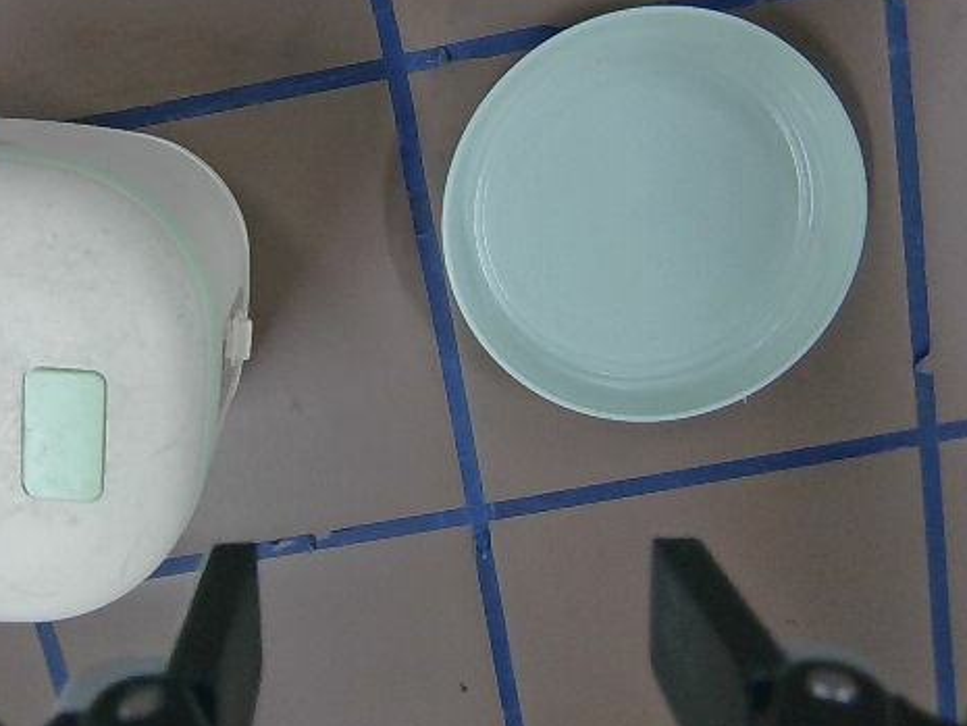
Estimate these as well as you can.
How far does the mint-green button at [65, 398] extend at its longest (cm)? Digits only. 4.4
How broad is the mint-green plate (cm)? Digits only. 20.5
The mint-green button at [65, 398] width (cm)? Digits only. 2.6
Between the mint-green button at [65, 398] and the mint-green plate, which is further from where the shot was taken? mint-green plate
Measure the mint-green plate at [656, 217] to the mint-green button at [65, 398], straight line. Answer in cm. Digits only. 29.5
